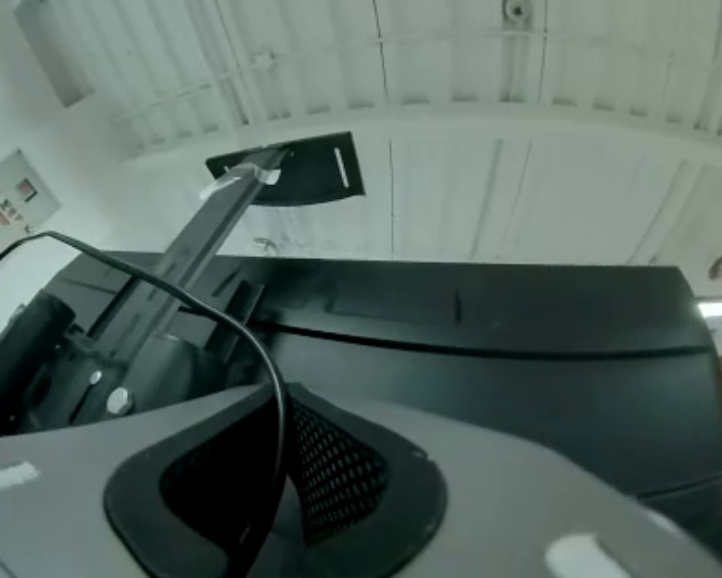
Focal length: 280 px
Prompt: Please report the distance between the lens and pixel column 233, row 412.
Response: about 8.2 centimeters

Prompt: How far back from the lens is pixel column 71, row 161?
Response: about 102.6 centimeters

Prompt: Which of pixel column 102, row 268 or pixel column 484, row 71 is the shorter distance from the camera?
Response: pixel column 102, row 268

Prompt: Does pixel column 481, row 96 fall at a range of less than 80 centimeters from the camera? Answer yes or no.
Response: no

